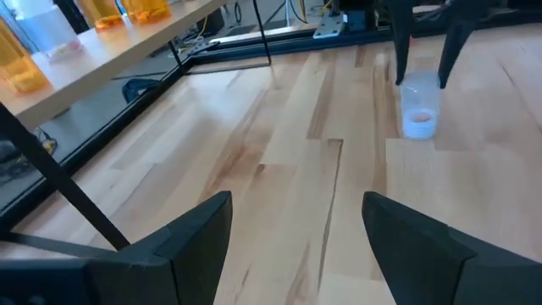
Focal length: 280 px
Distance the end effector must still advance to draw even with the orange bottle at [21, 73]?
Roughly 96mm.
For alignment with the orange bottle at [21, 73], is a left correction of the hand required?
Yes.
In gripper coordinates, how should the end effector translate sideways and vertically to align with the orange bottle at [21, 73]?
Left by 182mm, up by 44mm.
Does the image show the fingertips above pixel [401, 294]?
Yes.
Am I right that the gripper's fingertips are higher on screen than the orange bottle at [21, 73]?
No.
